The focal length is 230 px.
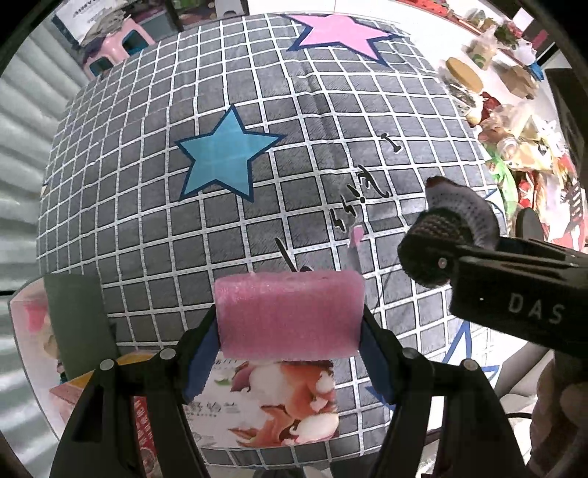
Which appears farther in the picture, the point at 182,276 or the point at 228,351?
the point at 182,276

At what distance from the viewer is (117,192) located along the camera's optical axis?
0.256 meters

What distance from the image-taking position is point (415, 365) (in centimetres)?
6.4

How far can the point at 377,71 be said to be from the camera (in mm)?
259

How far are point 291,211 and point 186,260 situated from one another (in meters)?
0.137

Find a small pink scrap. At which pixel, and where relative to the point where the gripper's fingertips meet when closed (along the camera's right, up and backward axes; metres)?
(356,233), offset (0.077, 0.054, -0.117)

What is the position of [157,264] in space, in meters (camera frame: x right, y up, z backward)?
(-0.163, -0.017, -0.249)

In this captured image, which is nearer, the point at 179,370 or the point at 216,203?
the point at 179,370

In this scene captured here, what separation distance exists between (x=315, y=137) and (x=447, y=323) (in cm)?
30.1

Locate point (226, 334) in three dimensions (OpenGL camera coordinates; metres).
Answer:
(-0.030, -0.040, -0.101)

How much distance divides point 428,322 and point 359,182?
0.653 feet

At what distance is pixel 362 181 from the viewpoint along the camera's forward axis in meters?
0.252

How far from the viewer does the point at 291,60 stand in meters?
0.263

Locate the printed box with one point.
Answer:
(272, 400)

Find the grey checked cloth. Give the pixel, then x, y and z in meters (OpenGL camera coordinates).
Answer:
(147, 184), at (-0.193, 0.092, -0.256)

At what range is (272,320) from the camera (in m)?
0.099

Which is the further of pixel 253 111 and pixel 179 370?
pixel 253 111

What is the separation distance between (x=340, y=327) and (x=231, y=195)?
0.679ft

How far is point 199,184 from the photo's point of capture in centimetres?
25.5

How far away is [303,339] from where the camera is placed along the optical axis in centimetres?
9.8
